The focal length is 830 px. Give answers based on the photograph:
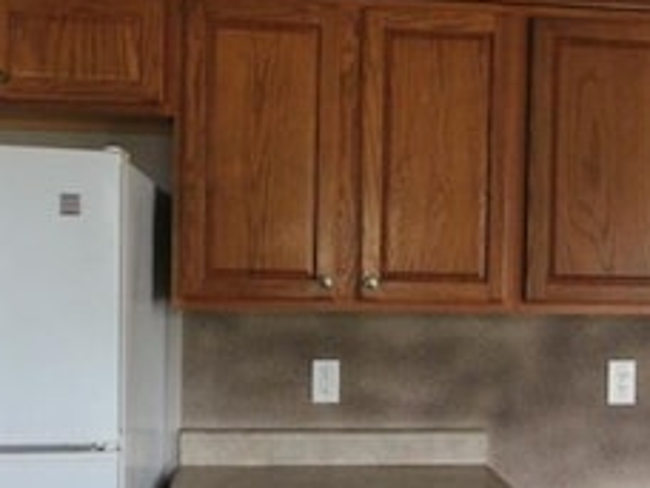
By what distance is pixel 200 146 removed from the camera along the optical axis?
1.99 metres

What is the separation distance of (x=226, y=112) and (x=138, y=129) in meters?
0.37

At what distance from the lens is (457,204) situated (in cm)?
204

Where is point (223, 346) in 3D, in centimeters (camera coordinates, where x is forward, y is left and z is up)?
(230, 28, -28)

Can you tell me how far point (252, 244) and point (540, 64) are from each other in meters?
0.83

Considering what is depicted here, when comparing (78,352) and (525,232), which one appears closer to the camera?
(78,352)

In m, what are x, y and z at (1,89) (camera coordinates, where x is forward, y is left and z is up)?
(1.97, 0.75, 0.36)

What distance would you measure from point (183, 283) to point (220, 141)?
35 cm

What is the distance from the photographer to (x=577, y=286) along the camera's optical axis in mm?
2063

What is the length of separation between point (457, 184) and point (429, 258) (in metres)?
0.19

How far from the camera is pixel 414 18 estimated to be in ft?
6.67

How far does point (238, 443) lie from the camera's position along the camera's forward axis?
2.26 metres

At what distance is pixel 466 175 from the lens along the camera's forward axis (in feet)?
6.69

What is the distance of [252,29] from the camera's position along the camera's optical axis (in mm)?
2006

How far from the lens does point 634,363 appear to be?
7.78 ft

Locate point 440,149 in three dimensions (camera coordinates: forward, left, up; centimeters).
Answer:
(204, -28, 23)

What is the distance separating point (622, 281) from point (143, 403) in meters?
1.20

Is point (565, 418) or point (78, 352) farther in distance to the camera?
point (565, 418)

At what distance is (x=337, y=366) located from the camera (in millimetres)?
2318

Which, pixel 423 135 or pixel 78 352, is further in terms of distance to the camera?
pixel 423 135

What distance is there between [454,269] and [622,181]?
479 millimetres
